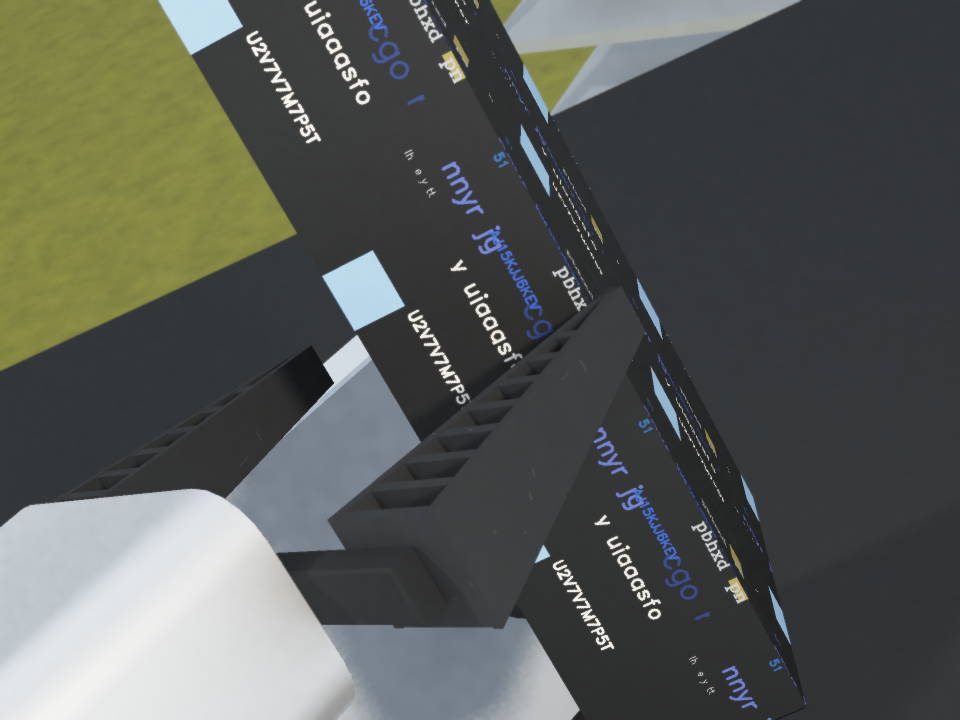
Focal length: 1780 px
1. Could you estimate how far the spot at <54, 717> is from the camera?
I'd estimate 24.1 cm.
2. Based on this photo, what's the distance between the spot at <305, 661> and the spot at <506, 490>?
Close to 4.1 cm.
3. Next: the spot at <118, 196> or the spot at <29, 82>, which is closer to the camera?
I'd say the spot at <118, 196>.
